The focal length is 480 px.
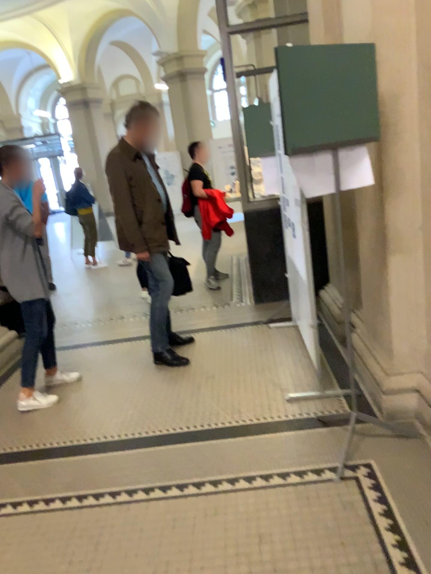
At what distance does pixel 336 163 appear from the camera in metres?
2.07

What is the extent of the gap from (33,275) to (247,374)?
61.4 inches

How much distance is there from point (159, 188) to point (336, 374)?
1869 mm

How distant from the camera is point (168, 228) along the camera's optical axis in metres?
3.78

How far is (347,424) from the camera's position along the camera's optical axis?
2443mm

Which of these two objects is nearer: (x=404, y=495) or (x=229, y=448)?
(x=404, y=495)

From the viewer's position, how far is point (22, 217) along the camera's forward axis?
2994 mm

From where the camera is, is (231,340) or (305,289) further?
(231,340)

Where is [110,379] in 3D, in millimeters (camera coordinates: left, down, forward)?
(788, 694, 3520)

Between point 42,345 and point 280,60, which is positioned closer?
point 280,60

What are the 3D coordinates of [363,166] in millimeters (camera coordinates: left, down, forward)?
(-654, -531, 2109)

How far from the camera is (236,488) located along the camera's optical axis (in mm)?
2141

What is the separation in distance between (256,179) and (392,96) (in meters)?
1.86

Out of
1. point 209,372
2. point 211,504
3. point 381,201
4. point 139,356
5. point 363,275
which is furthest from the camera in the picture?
point 139,356

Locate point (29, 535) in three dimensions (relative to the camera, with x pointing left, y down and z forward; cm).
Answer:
(81, 108, 205)

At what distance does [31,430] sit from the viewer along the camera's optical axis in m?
2.90

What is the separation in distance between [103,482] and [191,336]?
6.37 feet

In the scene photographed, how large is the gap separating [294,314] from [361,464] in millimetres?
1313

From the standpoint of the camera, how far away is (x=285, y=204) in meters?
2.61

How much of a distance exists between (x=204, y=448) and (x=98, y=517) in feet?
2.07

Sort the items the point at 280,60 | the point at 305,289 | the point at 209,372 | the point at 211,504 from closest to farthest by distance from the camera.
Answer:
1. the point at 280,60
2. the point at 211,504
3. the point at 305,289
4. the point at 209,372

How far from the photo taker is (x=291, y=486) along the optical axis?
2.11 meters

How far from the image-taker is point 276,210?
14.5 ft
